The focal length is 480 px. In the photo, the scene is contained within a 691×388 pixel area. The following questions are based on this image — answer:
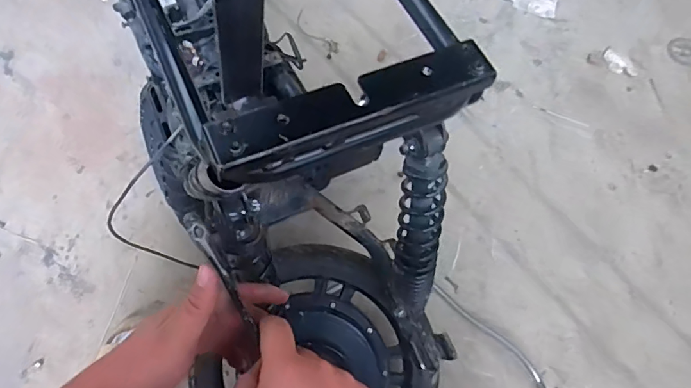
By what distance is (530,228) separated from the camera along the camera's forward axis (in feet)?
3.23

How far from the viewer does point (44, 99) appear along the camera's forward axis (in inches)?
42.02

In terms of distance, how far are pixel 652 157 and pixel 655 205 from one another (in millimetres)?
113

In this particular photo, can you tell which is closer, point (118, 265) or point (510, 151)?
point (118, 265)

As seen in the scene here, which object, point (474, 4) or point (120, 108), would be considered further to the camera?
point (474, 4)

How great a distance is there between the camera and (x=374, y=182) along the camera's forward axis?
3.252 feet

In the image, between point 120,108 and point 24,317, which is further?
point 120,108

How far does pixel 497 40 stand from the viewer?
3.899 feet

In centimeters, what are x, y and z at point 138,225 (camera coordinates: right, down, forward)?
(-42.8, 6.4, 95.9)

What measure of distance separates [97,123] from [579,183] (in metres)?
1.03

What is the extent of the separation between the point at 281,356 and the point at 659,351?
0.85m

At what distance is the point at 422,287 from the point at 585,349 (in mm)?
479

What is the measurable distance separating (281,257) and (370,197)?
1.066ft

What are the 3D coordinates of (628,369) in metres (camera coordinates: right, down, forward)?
(0.498, 0.313, 0.888)

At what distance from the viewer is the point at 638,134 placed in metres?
1.07

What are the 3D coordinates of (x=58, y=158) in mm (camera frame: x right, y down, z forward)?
(-631, -78, 1013)

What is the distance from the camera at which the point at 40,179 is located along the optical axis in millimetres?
979

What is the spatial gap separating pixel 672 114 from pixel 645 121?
0.227 ft

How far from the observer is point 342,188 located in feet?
3.28

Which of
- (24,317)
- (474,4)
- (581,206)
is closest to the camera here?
(24,317)

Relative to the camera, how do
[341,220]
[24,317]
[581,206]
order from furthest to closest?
[581,206], [24,317], [341,220]

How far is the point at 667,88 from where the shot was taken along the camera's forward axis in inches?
43.95

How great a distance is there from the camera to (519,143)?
106.4cm
